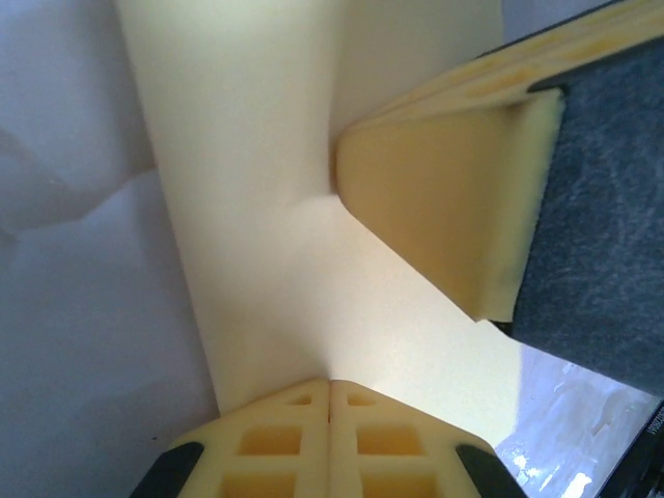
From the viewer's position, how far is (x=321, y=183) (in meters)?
0.080

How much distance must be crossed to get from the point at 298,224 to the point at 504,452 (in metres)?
0.146

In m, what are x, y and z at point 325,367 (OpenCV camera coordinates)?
(0.000, 0.026, 0.092)

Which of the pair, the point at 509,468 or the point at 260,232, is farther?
the point at 509,468

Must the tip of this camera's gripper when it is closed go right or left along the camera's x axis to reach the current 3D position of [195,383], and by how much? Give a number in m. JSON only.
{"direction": "left", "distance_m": 0.024}

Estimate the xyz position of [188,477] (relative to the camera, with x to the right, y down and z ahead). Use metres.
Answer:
(-0.019, 0.031, 0.056)

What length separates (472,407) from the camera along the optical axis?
140 mm

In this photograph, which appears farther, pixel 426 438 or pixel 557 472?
pixel 557 472

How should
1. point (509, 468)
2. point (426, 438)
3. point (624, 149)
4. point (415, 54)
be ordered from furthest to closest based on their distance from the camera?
1. point (509, 468)
2. point (415, 54)
3. point (426, 438)
4. point (624, 149)

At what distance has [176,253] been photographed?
0.217ft

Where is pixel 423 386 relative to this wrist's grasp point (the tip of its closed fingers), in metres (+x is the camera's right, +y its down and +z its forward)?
(0.028, 0.005, 0.024)

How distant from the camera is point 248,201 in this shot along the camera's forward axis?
7.2 cm

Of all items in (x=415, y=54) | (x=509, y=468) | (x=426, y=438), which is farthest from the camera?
(x=509, y=468)

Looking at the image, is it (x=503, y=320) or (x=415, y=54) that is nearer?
(x=503, y=320)

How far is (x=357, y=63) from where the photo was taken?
7.9cm

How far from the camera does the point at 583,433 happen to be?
22.8 centimetres

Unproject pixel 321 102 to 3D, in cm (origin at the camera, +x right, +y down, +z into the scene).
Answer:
(-0.1, -2.8, 7.6)

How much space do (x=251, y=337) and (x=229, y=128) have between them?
3.9 cm

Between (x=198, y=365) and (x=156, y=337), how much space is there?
0.39 inches

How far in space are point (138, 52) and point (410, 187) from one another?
0.044m

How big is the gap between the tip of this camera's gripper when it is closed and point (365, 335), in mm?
17

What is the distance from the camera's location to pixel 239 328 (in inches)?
3.00

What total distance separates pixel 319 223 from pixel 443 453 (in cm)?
4.6

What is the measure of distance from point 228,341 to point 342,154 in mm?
41

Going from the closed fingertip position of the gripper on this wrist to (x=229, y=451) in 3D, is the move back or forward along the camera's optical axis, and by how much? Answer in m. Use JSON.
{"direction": "back", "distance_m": 0.031}

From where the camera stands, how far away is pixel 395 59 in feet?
0.279

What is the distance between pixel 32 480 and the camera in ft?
0.198
